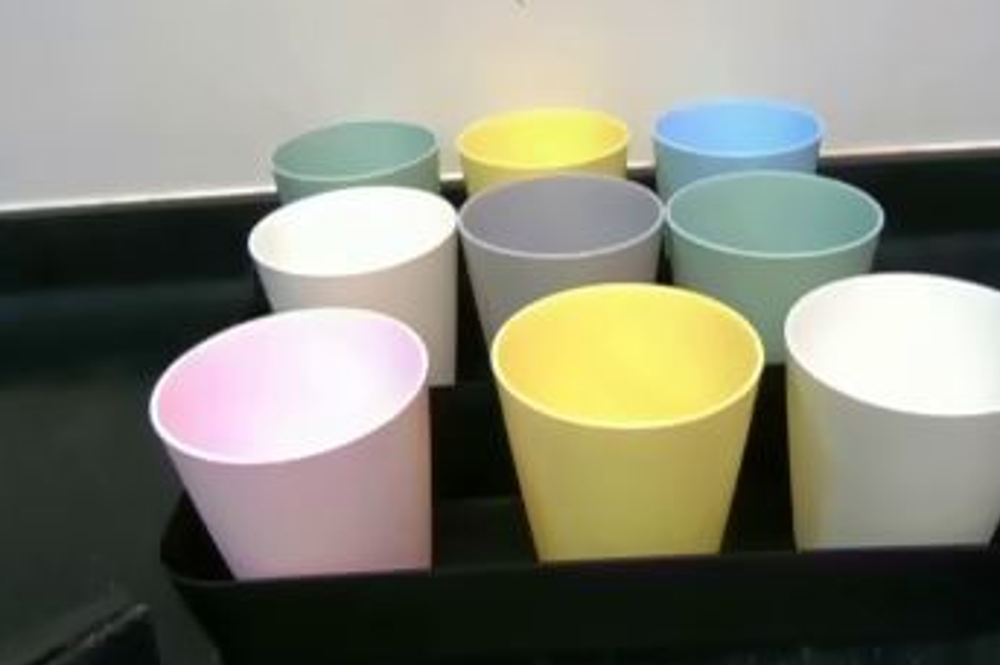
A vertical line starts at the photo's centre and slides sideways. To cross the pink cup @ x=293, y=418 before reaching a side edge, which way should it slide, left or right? left
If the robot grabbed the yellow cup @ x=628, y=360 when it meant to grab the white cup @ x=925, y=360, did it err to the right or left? left
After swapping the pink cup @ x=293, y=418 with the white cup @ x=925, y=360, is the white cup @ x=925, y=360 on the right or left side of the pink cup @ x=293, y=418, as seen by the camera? left
